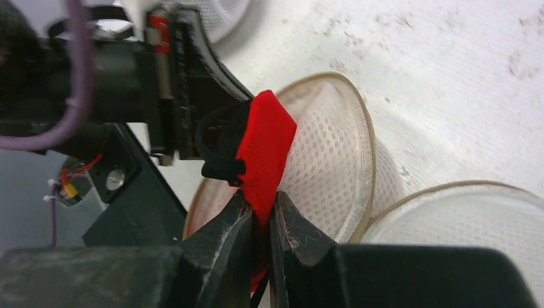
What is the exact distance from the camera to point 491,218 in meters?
0.221

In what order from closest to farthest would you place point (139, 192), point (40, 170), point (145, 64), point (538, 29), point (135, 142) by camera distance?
point (145, 64), point (538, 29), point (139, 192), point (135, 142), point (40, 170)

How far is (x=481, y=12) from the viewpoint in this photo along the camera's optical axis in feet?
0.901

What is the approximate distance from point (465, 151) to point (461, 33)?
112 millimetres

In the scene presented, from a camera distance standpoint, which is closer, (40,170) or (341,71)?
(341,71)

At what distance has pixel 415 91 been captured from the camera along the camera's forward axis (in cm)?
27.7

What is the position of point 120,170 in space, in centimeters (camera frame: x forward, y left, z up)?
(39.5, 20.0, -2.2)

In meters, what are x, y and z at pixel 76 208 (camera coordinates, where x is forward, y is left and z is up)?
(0.418, 0.275, -0.076)

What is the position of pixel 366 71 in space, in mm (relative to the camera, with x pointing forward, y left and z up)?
(303, -94, 82)

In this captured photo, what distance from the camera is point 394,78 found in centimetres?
28.8

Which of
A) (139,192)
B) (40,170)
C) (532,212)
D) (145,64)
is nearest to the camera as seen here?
(145,64)

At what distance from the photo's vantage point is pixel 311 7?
0.359 meters

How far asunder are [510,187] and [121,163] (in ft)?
1.358

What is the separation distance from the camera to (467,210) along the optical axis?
8.99 inches

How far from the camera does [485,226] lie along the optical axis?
8.70 inches

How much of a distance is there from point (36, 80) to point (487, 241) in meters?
0.315

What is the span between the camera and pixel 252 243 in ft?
0.348

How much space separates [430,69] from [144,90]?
0.243 meters

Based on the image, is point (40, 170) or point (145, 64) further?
point (40, 170)

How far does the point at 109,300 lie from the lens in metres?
0.030

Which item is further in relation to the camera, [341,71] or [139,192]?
[139,192]

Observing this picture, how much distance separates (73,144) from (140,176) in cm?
9.9

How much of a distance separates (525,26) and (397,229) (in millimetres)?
201
